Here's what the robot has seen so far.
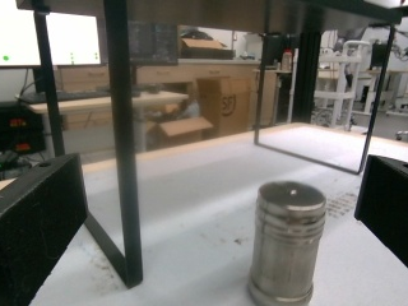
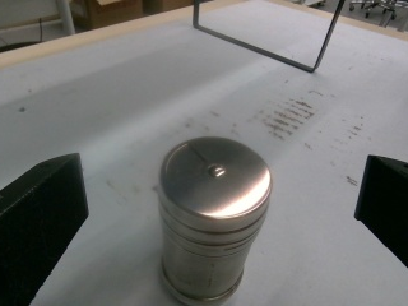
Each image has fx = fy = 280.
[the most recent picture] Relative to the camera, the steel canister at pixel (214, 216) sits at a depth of 0.09 m.
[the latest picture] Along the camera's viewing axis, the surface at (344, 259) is 0.17 m out.
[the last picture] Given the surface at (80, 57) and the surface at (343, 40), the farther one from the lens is the surface at (343, 40).
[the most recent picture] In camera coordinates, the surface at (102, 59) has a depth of 0.33 m.
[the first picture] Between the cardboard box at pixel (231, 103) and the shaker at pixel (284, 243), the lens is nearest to the shaker.
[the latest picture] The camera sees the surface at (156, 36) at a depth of 0.39 m.
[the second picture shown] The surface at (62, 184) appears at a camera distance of 0.08 m.
